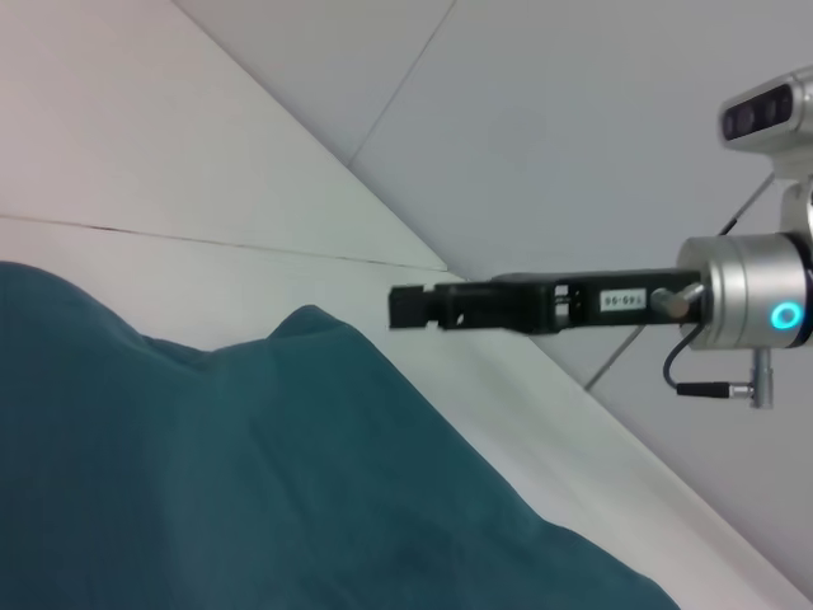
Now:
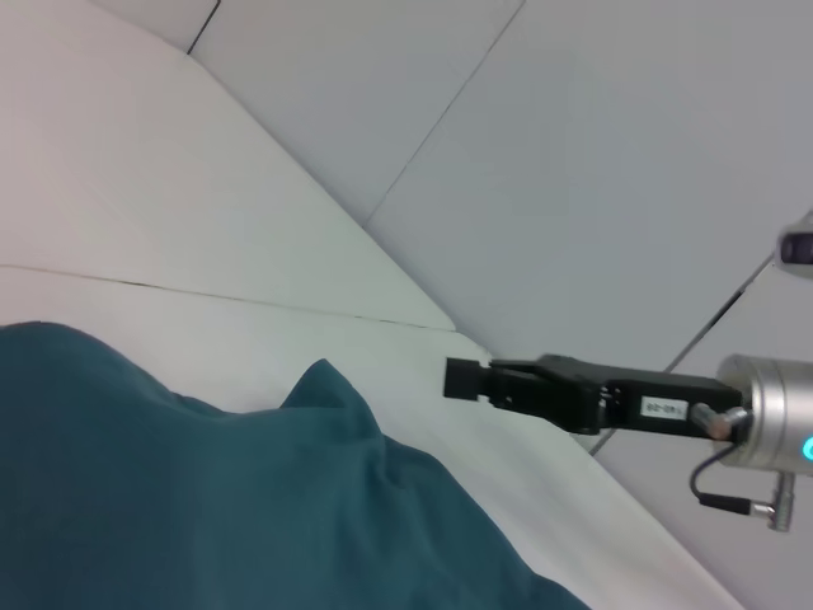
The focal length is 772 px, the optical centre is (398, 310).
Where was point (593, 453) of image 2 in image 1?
[588, 388]
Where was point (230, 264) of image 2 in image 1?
[208, 208]
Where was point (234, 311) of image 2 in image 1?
[213, 255]
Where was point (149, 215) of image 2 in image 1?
[119, 158]
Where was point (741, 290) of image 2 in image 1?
[736, 216]
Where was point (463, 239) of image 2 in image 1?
[451, 176]
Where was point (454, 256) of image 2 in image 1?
[442, 194]
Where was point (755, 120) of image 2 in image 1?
[749, 38]
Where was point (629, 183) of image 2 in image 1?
[620, 110]
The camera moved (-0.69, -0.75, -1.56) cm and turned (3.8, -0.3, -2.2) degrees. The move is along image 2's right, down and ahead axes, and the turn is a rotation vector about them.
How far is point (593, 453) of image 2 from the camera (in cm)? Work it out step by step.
Match in image 1: (588, 388)
Lens distortion: small
With the camera's turn undone = (588, 388) rotated by (-3.8, 0.3, 2.2) degrees = (590, 448)
Disparity in y = 448 − 453 = -5 px, too small to triangulate
Depth by eye ≈ 79.7 cm
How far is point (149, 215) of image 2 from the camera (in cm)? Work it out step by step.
Match in image 1: (119, 158)
Lens distortion: small
With the camera's turn undone = (119, 158) rotated by (-3.8, 0.3, 2.2) degrees = (132, 200)
Disparity in x = 132 − 149 = -17 px
Pixels from centre = 132 − 398 = -266 px
Depth = (focal length × move right − pixels from centre × move ahead) ÷ disparity = (772 × (-0.69) − (-266) × (-1.56)) ÷ (-17) = (-532.68 − 414.96) ÷ (-17) = -947.64 ÷ (-17) = 55.7 cm
